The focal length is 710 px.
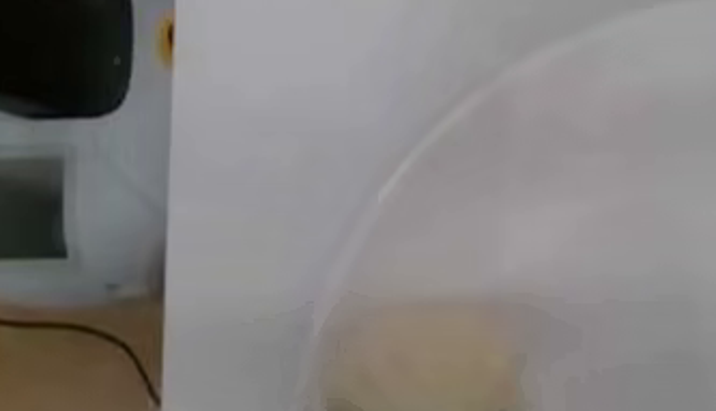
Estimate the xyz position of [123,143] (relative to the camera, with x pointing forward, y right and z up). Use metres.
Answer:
(0.810, -0.261, 0.068)

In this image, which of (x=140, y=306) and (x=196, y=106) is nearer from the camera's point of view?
(x=196, y=106)

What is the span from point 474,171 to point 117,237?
2.100 ft

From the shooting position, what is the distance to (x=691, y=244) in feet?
0.791

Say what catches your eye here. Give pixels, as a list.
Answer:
- cream-white bun [418,388]

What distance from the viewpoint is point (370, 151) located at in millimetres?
272

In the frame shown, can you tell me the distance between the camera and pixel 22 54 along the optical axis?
760 mm

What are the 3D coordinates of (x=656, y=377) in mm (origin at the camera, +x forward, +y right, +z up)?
(237, 104, -60)

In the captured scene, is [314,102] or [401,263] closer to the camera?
[401,263]

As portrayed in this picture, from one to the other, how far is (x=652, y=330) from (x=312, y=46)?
165 mm

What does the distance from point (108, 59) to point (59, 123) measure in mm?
92

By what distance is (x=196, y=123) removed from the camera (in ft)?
0.927

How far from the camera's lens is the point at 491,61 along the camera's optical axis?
27.4 centimetres

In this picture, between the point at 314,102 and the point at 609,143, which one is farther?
the point at 314,102

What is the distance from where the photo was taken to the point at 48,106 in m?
0.805

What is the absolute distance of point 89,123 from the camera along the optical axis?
818 millimetres

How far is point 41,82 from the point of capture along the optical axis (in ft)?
2.569

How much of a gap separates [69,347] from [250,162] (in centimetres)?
88.2
